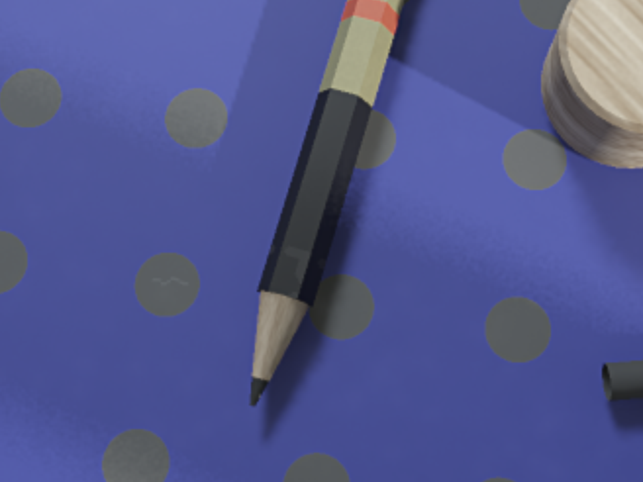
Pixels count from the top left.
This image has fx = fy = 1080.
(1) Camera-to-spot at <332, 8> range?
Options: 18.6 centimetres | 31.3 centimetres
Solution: 18.6 centimetres
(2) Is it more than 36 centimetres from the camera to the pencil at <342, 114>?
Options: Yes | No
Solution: No
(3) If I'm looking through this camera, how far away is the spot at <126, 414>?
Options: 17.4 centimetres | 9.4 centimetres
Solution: 17.4 centimetres
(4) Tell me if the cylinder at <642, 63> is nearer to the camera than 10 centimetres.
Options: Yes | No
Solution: No
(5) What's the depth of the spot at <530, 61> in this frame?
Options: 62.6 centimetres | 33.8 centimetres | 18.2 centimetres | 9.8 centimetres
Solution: 18.2 centimetres
